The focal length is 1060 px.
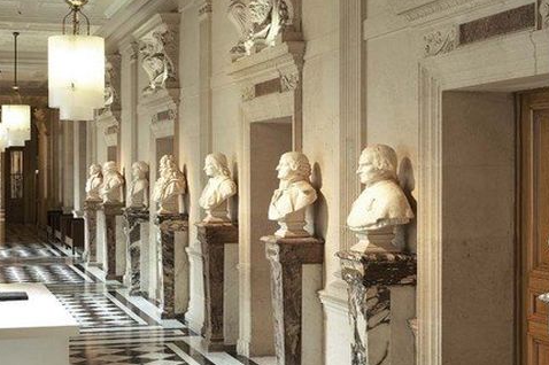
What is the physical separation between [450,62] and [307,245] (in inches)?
109

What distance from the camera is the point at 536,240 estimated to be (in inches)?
255

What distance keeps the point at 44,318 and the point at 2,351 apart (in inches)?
17.3

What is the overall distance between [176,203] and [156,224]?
370 millimetres

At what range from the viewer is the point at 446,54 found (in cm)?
651

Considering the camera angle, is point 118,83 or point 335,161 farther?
point 118,83

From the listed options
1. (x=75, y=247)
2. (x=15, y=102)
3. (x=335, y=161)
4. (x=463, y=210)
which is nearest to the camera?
(x=463, y=210)

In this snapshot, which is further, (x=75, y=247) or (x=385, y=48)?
(x=75, y=247)

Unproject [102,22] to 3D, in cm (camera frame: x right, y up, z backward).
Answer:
(-296, 276, -1829)

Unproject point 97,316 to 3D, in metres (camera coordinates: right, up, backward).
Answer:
(-2.34, -1.76, -14.00)

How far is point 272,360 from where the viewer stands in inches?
410

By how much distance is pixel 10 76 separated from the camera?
2846 centimetres

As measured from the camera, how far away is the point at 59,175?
32.5m

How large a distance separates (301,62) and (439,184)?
9.62ft

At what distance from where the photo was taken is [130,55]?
17618 millimetres

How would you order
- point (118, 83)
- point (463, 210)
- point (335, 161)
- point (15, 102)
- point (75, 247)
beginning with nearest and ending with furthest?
1. point (463, 210)
2. point (335, 161)
3. point (118, 83)
4. point (75, 247)
5. point (15, 102)

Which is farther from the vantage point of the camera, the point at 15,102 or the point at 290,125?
the point at 15,102

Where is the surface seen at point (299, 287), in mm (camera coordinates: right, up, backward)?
(207, -879, -8836)

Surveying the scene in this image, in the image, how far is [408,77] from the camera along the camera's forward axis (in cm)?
714

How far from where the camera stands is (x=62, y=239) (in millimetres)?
26310

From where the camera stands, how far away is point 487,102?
22.0 ft

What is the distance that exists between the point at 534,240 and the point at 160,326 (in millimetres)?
7367

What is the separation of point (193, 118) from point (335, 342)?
5555 millimetres
